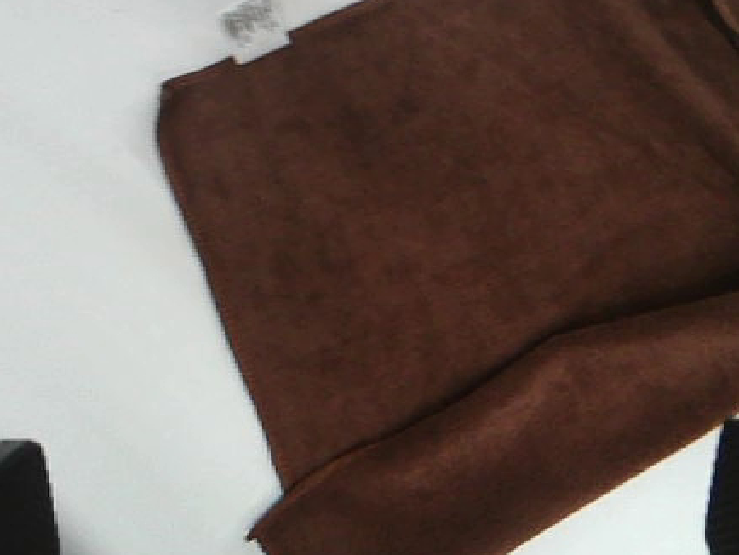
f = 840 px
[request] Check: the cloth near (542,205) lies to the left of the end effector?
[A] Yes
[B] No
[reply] B
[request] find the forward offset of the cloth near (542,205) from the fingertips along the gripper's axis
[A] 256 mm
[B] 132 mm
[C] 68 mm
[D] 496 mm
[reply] A
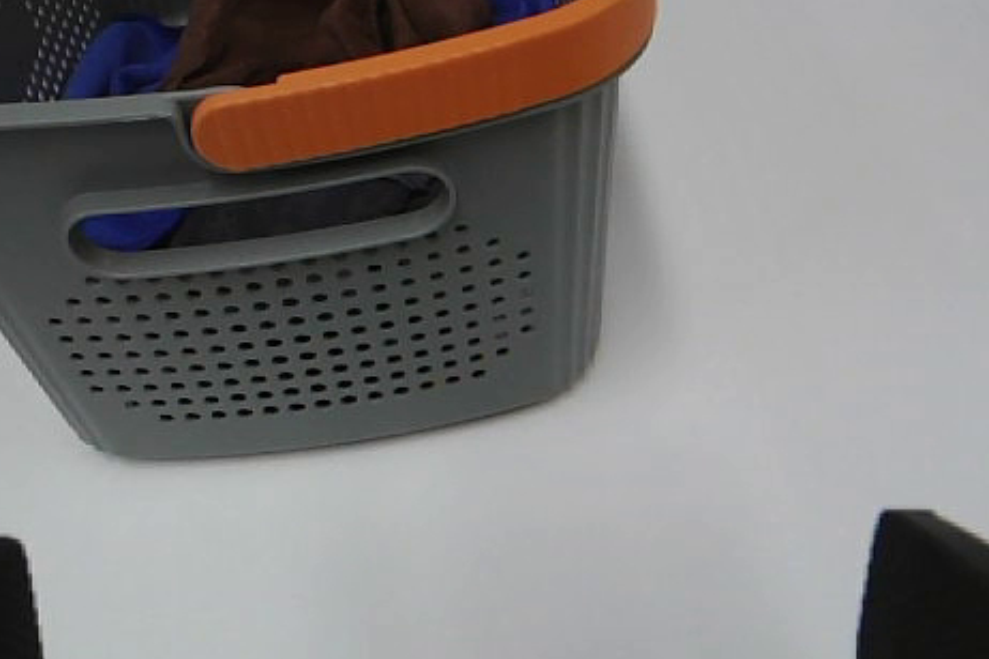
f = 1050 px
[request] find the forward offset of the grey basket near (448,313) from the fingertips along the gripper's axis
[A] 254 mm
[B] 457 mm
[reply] A
